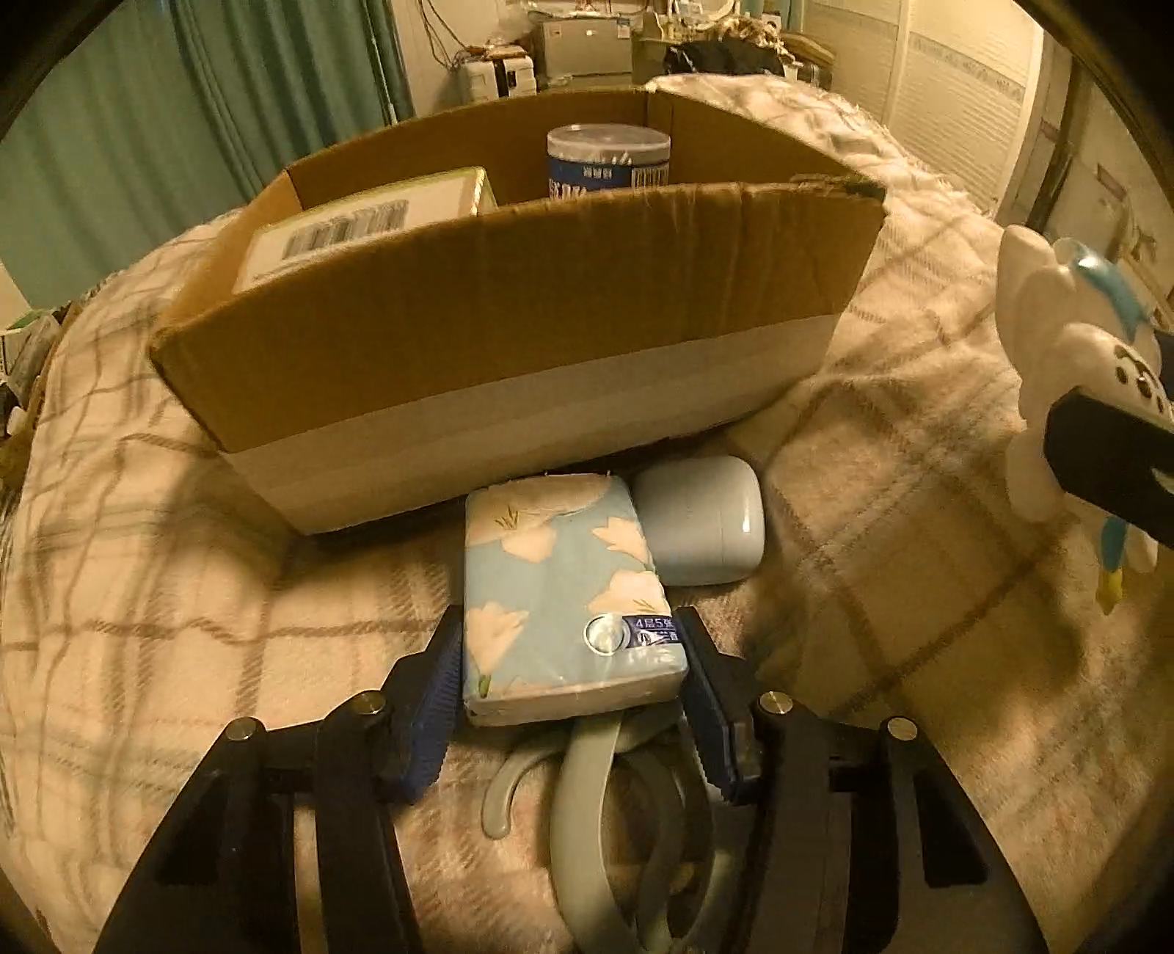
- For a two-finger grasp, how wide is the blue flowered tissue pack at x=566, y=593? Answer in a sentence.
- For the blue flowered tissue pack at x=566, y=593, the width is 5.0 cm.
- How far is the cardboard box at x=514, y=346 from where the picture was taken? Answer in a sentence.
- The distance between the lens and the cardboard box at x=514, y=346 is 10.3 cm.
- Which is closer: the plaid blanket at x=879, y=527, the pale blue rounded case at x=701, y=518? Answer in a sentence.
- Depth-wise, of the plaid blanket at x=879, y=527 and the pale blue rounded case at x=701, y=518, the nearer is the plaid blanket.
